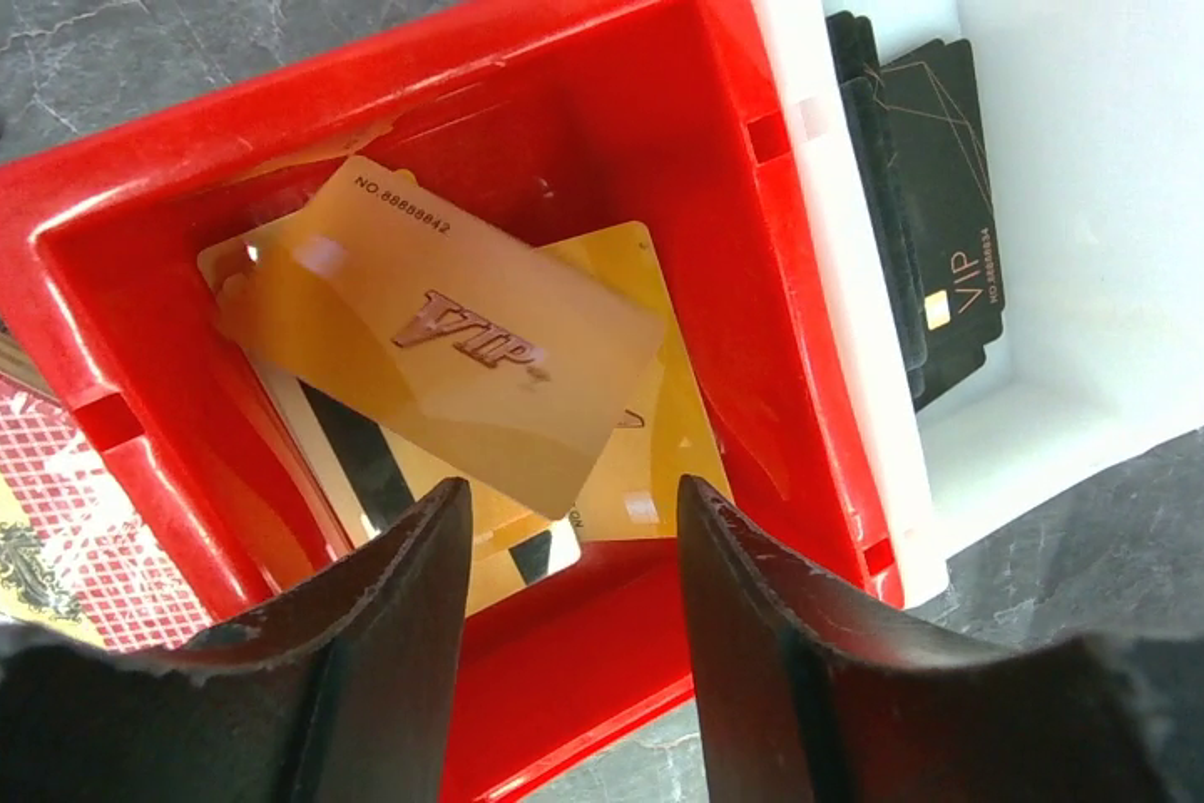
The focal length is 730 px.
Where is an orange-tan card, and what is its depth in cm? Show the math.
Position in the image: (459, 335)
Edge pixels: (266, 229), (615, 424)
Size in the image = √((615 − 266)² + (424 − 229)²) = 400 px
True size ≈ 9.1 cm
Distance = focal length × true size ÷ size in the image = 730 × 9.1 ÷ 400 = 16.6 cm
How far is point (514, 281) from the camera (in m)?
0.162
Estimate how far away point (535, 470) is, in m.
0.163
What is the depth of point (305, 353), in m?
0.163
